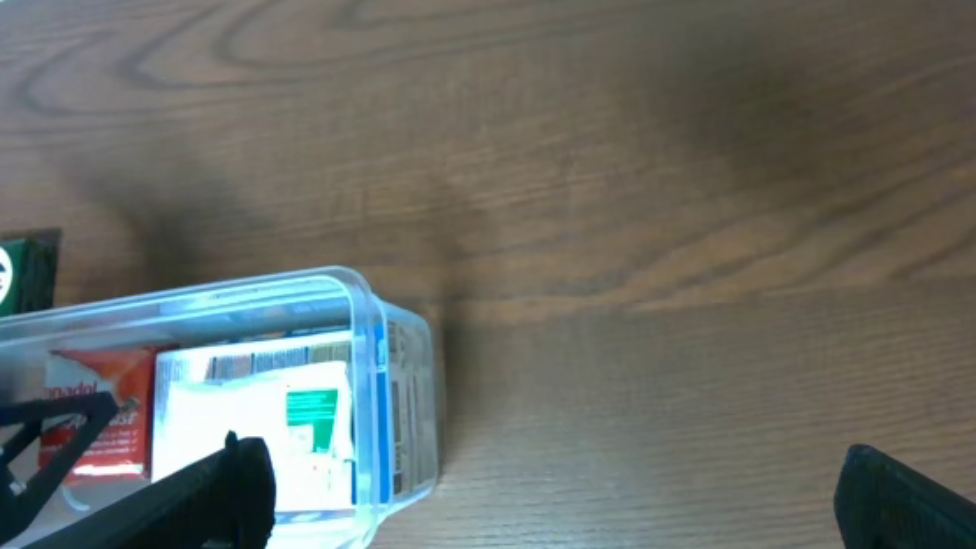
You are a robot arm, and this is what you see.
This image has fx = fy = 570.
Measured left/right from the fingertips, the container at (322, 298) sits 0.122 meters left.
The forward distance from the fingertips along the gripper's axis to the container is 0.193 meters.
